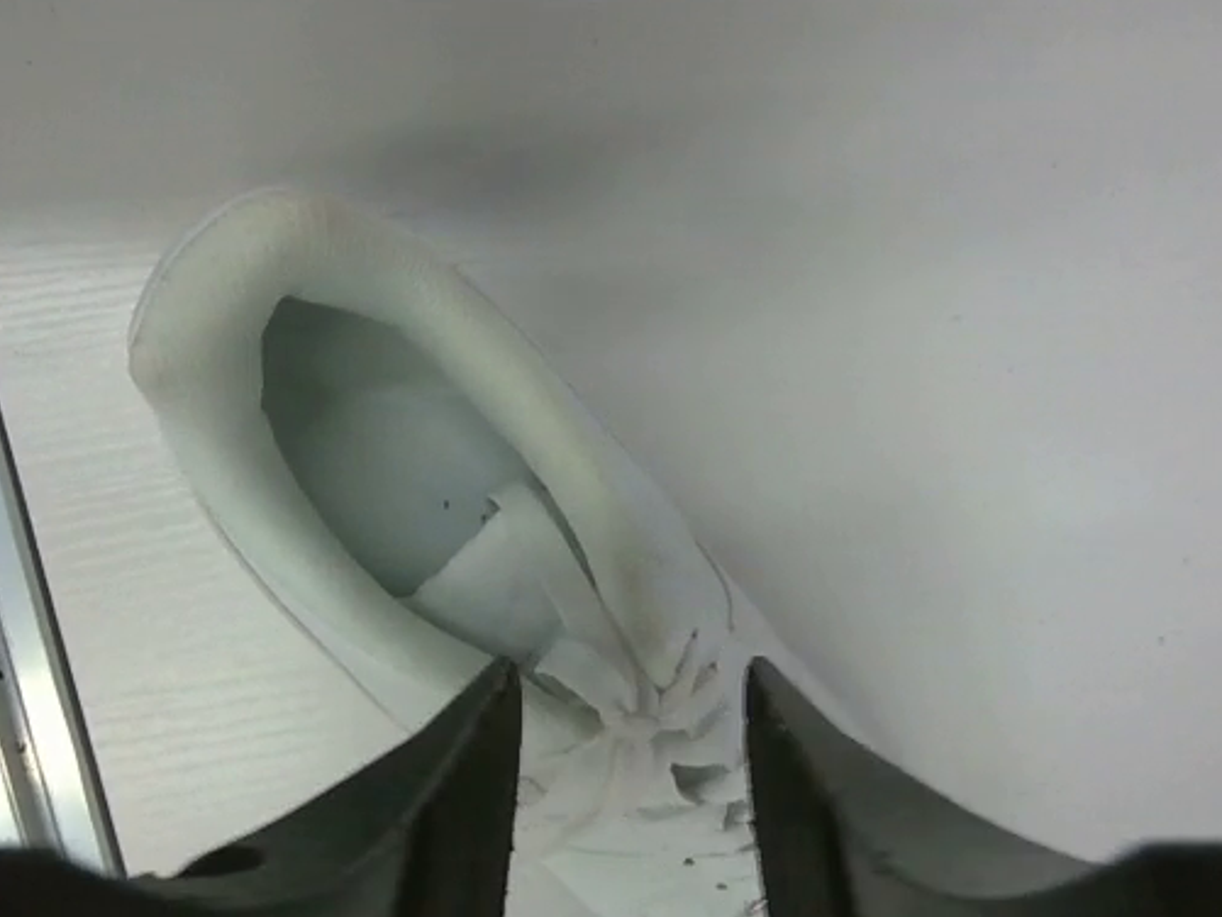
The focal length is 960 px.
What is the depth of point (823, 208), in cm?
28.6
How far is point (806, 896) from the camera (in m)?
0.092
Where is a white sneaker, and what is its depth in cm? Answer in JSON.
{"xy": [371, 437], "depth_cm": 26.5}
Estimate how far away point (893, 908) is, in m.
0.060
